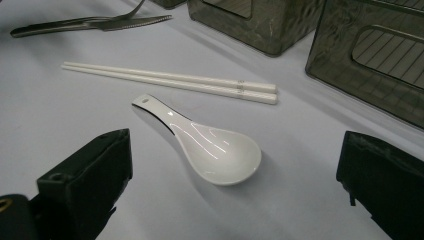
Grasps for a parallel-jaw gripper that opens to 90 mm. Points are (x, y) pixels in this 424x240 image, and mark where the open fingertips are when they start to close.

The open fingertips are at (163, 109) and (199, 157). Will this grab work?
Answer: No

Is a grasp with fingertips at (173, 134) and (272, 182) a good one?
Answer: No

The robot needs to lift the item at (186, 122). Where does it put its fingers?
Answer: [[174, 183], [222, 117]]

